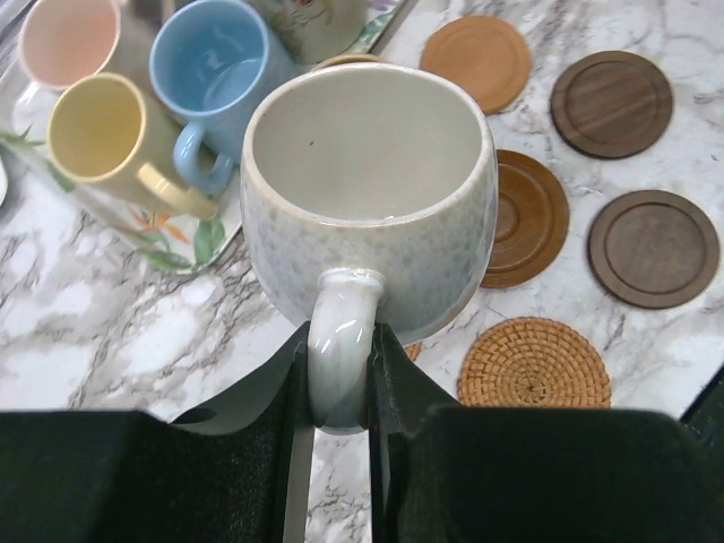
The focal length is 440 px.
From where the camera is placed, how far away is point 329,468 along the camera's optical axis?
0.348 m

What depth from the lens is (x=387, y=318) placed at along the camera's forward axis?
142 mm

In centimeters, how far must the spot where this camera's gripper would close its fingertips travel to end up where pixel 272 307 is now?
23.6

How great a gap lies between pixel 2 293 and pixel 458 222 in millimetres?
475

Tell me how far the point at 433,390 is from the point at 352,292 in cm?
4.4

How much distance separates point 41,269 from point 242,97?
277mm

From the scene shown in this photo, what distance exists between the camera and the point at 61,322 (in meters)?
0.405

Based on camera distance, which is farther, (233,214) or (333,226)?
(233,214)

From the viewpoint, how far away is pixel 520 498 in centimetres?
3.0

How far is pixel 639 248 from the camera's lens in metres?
0.326

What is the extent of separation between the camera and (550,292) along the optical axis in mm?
338

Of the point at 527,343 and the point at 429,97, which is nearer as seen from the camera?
the point at 429,97

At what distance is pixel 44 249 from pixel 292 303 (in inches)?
15.49

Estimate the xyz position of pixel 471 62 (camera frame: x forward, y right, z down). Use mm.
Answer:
(368, 88, -179)

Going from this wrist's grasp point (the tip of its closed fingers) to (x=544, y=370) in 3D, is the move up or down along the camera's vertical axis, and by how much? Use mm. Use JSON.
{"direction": "down", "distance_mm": 50}

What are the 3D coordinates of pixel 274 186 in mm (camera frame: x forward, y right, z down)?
(165, -34, -34)

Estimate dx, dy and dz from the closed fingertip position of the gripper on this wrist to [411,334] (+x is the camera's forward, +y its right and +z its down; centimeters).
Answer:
(0.4, 2.3, 0.1)

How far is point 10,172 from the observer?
0.435m

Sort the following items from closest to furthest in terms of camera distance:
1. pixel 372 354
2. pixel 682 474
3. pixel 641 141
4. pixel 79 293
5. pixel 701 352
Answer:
1. pixel 682 474
2. pixel 372 354
3. pixel 701 352
4. pixel 641 141
5. pixel 79 293

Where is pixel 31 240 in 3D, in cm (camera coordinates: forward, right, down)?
(42.3, -32.4, -3.6)

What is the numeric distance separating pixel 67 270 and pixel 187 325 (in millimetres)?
137

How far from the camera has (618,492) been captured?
30mm

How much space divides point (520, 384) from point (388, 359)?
0.830 feet

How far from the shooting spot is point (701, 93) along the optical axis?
34.0 centimetres

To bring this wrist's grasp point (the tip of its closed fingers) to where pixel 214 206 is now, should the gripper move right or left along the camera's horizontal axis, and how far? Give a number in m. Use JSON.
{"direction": "left", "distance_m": 0.117}

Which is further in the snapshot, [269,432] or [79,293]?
[79,293]

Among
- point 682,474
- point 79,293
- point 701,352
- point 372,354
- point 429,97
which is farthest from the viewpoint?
point 79,293
